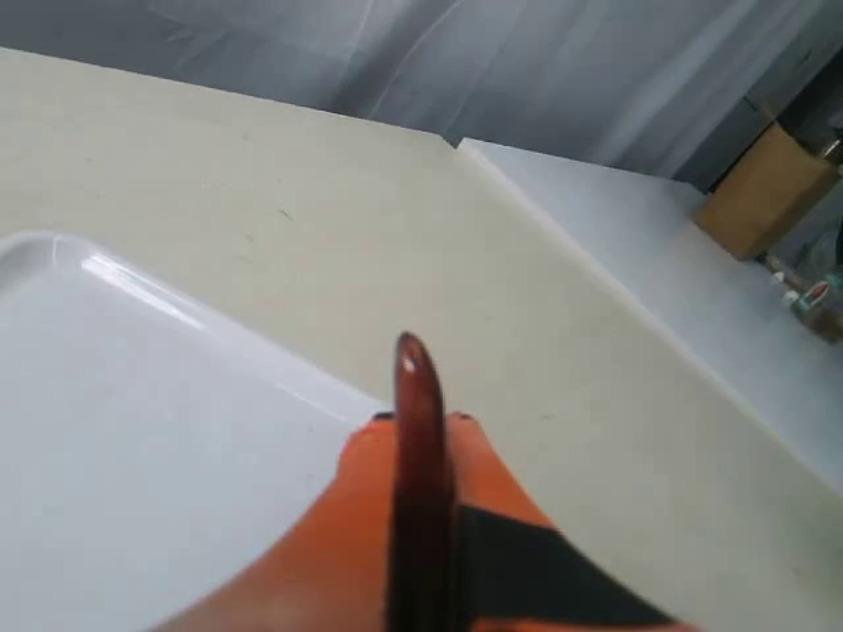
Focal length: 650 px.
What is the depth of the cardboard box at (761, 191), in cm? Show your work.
Real span ≈ 16.9 cm
Opposite edges: (734, 167), (796, 222)
Span in the image = √((796 - 734)² + (222 - 167)²) = 83 px
Distance from the camera = focal length · real span / span in the image = 650 · 16.9 / 83 = 132.3 cm
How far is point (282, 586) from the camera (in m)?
0.065
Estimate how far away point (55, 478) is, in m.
0.232
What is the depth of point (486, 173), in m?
0.845
